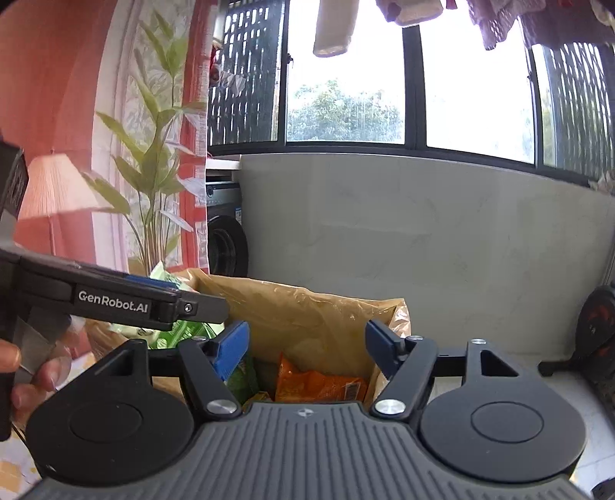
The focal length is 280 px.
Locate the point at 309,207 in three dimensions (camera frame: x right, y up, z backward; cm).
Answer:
(2.1, 23.7, -143.1)

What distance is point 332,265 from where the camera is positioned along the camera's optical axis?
1.463m

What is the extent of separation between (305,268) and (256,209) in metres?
0.409

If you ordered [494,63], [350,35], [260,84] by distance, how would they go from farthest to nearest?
1. [260,84]
2. [494,63]
3. [350,35]

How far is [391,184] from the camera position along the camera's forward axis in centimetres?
129.1

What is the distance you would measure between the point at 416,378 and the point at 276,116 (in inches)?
67.45

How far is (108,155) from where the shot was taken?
506 millimetres

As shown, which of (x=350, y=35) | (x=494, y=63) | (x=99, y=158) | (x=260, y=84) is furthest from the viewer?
(x=260, y=84)

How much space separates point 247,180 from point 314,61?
806 mm

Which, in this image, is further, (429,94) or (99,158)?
(429,94)

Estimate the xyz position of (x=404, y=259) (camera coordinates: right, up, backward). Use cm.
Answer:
(48.8, -2.5, -135.1)

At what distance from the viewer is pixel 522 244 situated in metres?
1.142

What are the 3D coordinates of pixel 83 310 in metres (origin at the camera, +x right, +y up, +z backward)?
(-0.100, -0.025, -0.099)

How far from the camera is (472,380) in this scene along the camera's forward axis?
0.062 metres

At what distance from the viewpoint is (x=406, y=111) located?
4.313 ft

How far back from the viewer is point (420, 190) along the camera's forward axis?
125.5 centimetres

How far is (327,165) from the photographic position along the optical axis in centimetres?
136.1

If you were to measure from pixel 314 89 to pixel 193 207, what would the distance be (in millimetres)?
1080

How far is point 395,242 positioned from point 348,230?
0.786ft

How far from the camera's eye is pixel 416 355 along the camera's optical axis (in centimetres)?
8.2

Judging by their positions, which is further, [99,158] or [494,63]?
[494,63]

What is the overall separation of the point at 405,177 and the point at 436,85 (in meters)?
0.583

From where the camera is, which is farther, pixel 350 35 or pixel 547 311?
pixel 547 311
